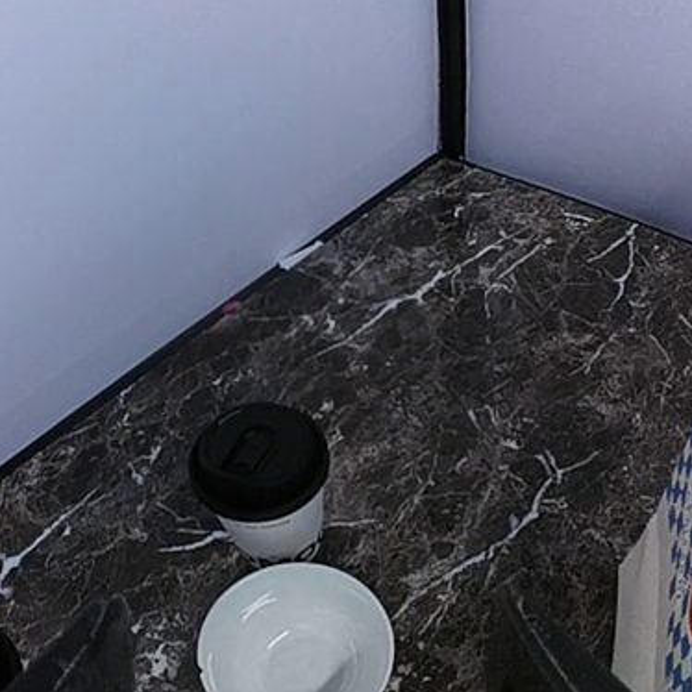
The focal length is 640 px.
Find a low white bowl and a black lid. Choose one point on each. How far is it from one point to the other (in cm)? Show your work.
Low white bowl: at (295, 652), depth ≈ 37.4 cm
Black lid: at (259, 481), depth ≈ 36.0 cm
Difference in the image plane ≈ 12.8 cm
Depth difference = 37.4 − 36.0 = 1.4 cm
Straight-line distance = √(difference in the image plane² + depth difference²) = √(12.8² + 1.4²) = 12.9 cm
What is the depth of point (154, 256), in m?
0.613
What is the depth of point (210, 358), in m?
0.625
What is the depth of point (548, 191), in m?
0.788
